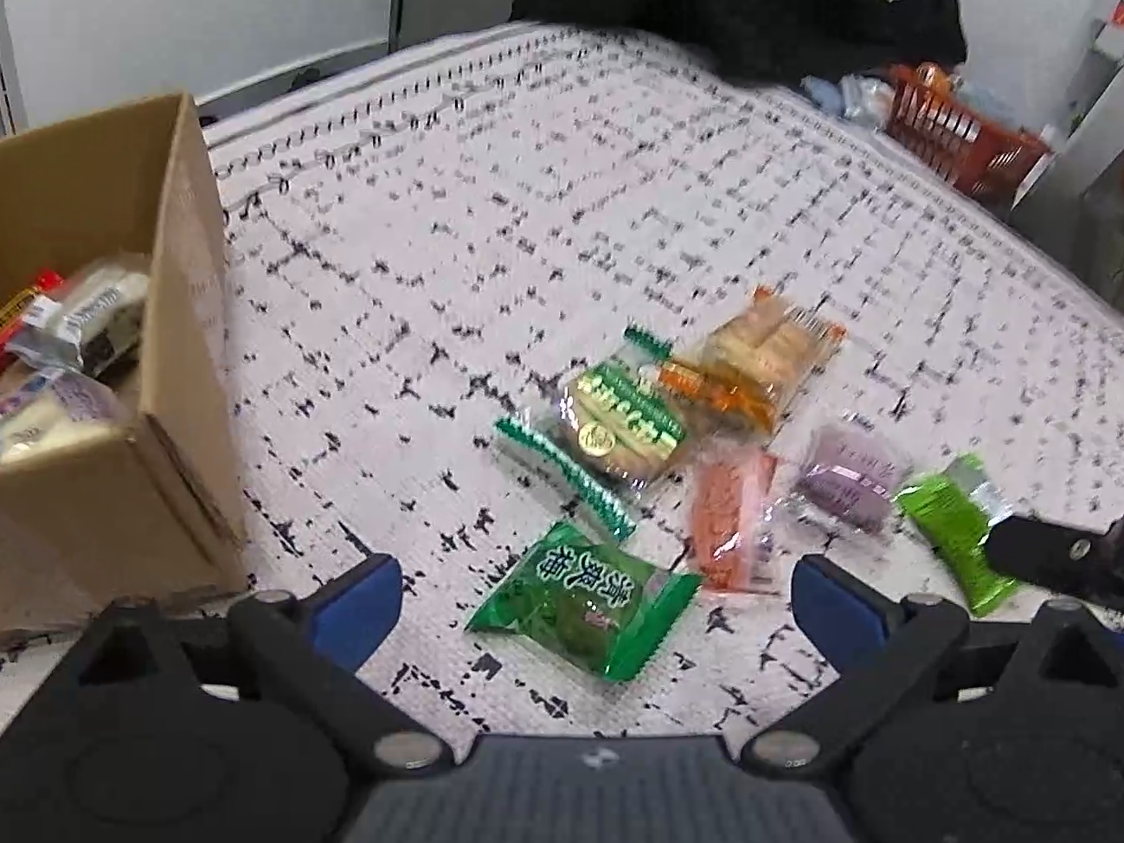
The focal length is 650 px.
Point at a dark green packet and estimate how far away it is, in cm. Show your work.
Pixel: (583, 601)
Endpoints: (511, 572), (663, 638)
Apparent span = √((663 - 511)² + (638 - 572)²) = 166 px
True span ≈ 4.9 cm
Distance = focal length · true span / apparent span = 650 · 4.9 / 166 = 19.2 cm
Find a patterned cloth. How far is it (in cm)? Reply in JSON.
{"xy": [691, 177], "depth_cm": 37.8}
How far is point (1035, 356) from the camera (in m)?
0.33
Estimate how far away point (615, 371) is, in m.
0.25
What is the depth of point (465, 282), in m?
0.29
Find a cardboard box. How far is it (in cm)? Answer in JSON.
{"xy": [181, 368], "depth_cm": 14.9}
